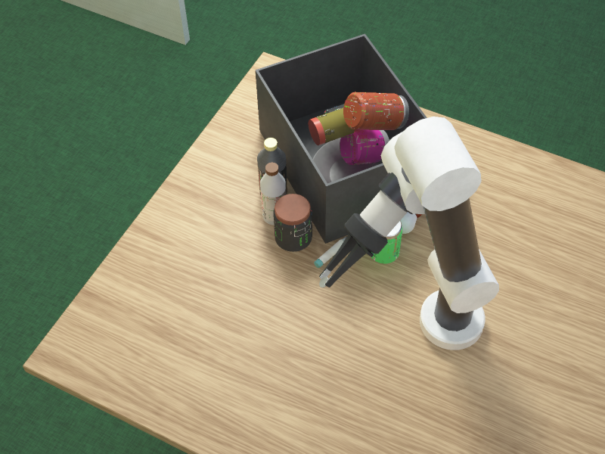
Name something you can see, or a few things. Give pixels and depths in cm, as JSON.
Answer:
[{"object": "marker", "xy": [328, 253], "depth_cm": 210.5}]

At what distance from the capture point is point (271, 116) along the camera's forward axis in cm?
218.8

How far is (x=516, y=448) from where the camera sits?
1.84m

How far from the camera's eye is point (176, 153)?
341.9 cm

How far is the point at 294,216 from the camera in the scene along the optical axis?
2043 mm

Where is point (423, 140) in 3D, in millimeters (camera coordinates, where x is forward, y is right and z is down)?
(1481, 200, -143)

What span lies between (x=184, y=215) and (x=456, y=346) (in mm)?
732

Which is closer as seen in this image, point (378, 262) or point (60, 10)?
point (378, 262)

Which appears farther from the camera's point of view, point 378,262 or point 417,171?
point 378,262

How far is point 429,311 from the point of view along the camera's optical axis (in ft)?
6.53

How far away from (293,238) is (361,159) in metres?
0.28

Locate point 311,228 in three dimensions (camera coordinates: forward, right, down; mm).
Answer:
(2117, 22, 4)

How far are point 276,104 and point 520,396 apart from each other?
0.86m

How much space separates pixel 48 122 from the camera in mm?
3518

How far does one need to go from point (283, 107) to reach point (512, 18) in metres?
1.89

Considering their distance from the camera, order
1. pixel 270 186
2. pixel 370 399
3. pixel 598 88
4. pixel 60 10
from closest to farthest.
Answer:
pixel 370 399 < pixel 270 186 < pixel 598 88 < pixel 60 10

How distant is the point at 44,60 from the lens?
3726 millimetres

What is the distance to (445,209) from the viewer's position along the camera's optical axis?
152.2cm
